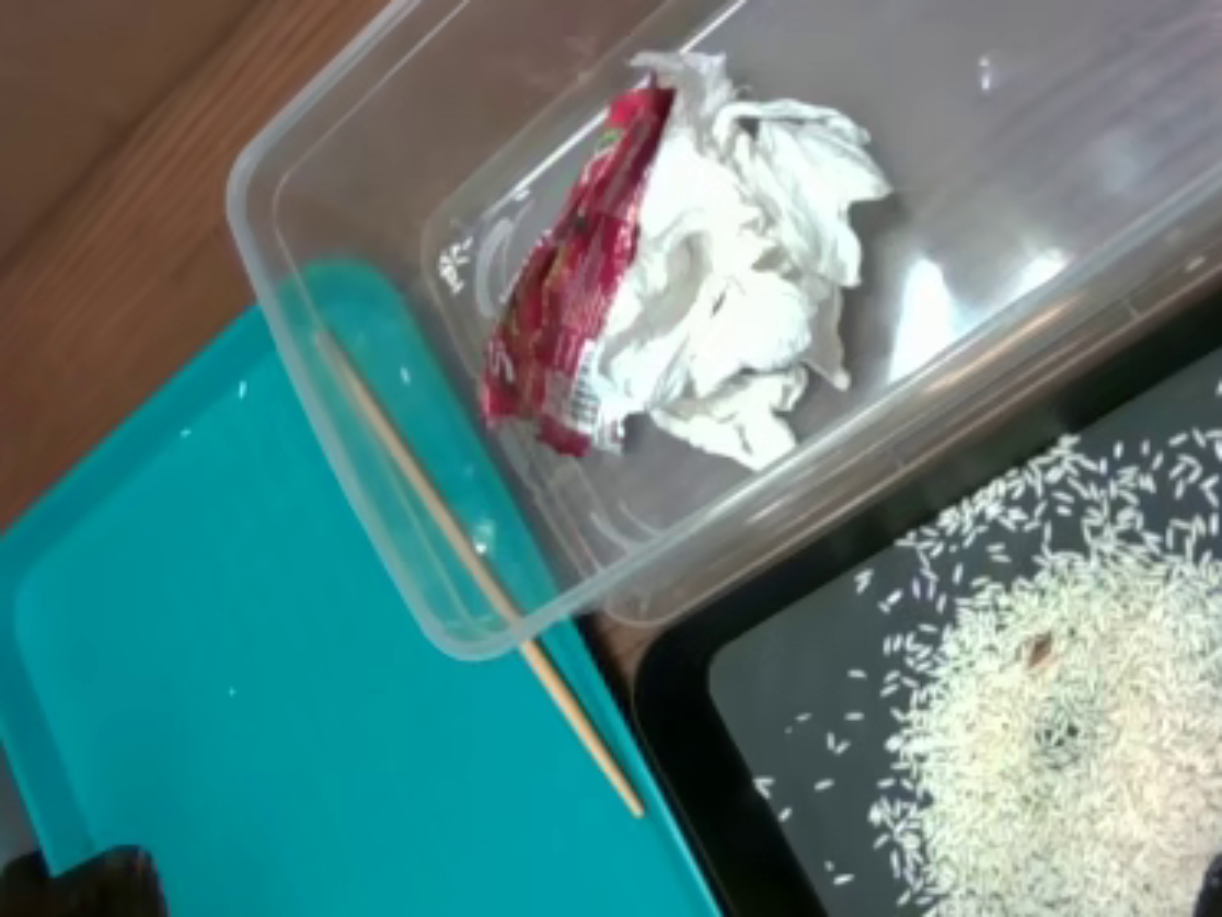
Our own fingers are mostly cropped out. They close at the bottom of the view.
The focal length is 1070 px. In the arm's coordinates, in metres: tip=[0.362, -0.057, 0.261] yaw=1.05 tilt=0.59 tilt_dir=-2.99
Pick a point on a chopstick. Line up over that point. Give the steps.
Chopstick: pixel (330, 346)
Spot straight below the gripper: (997, 646)
Offset right in the picture ≈ -0.192 m
Offset up in the picture ≈ 0.092 m
Picture right, in the arm's axes = (cos(yaw), sin(yaw)) = (cos(1.05), sin(1.05)) = (0.498, 0.867)
Picture up, in the arm's axes = (-sin(yaw), cos(yaw)) = (-0.867, 0.498)
Move = offset right × picture right + offset up × picture up = -0.192 × (0.498, 0.867) + 0.092 × (-0.867, 0.498) = (-0.175, -0.121) m
New position = tip + move = (0.362, -0.057) + (-0.175, -0.121) = (0.187, -0.178) m
Length of the move = √((-0.175)² + (-0.121)²) = 0.213 m
Lined up already (within 0.02 m)? 0.213 ≥ 0.02, so no
